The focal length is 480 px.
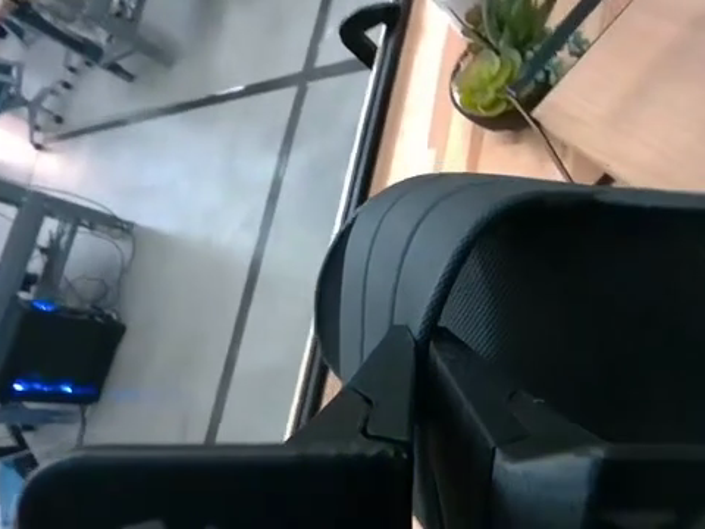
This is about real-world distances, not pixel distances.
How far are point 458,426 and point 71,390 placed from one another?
9.935 feet

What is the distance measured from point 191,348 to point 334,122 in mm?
1253

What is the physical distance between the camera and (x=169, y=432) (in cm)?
225.7

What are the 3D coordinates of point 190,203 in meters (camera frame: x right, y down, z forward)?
(-0.893, -0.337, 2.694)

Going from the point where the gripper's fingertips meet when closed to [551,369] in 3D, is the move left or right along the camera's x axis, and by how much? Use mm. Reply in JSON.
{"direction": "right", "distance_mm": 33}

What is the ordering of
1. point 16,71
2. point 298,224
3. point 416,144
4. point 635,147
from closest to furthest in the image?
1. point 635,147
2. point 416,144
3. point 298,224
4. point 16,71

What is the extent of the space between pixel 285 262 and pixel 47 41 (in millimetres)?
4026

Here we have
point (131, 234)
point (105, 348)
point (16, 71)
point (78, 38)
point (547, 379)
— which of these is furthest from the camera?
point (16, 71)

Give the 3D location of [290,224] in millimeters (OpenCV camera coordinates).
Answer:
(-267, -175, 2091)

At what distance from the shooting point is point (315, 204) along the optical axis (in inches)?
79.63

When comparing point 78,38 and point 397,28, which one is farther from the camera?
point 78,38

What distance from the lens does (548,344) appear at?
0.116m

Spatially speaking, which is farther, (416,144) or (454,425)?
(416,144)

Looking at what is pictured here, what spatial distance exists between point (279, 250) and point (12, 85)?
3851 millimetres

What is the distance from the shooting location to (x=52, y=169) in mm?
4429

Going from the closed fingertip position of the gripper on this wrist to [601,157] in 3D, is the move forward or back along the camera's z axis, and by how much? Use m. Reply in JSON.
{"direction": "forward", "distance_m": 0.153}

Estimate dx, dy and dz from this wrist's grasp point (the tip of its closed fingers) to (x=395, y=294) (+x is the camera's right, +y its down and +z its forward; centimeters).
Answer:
(-0.7, -1.3, 0.9)

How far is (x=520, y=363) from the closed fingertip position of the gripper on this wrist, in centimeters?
2.7

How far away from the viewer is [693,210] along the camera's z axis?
99 mm

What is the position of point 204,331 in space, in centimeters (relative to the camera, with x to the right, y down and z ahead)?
(-69.2, 31.6, 228.9)

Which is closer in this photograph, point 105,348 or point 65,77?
point 105,348

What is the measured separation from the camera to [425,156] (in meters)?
0.547

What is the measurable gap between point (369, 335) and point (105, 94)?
4.680 meters

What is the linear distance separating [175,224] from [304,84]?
108.3cm

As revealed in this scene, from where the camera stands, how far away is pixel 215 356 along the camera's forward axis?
2186 mm

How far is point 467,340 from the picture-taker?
116 millimetres

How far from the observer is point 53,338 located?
2524 mm
